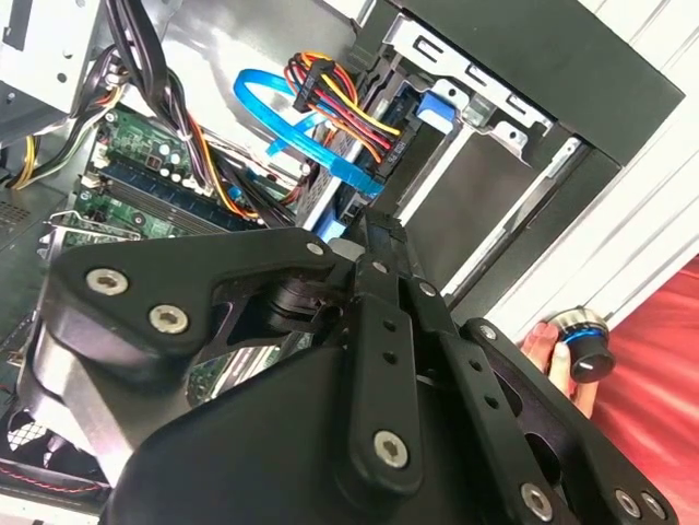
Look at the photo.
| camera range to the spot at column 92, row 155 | 13 in. |
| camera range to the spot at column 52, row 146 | 13 in. |
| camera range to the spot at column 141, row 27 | 8 in. |
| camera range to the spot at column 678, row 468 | 22 in. |
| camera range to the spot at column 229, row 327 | 4 in. |
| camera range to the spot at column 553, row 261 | 17 in. |
